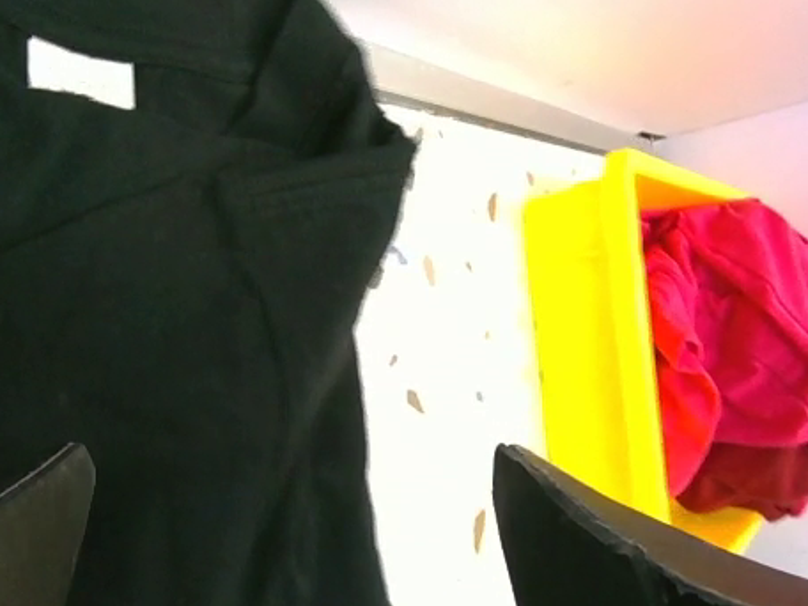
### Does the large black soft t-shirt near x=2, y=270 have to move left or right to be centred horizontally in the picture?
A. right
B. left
A. right

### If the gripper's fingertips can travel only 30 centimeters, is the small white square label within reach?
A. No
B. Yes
B. Yes

